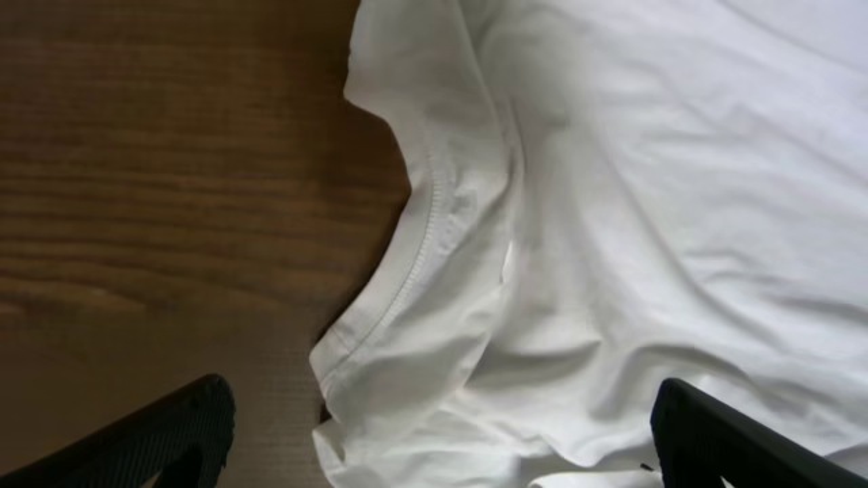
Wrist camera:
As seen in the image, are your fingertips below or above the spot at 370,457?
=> Above
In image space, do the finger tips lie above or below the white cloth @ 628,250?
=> Below
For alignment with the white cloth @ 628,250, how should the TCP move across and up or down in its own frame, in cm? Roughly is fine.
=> Right 11cm / down 4cm
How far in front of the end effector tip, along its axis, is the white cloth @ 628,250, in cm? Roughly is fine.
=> Approx. 16cm
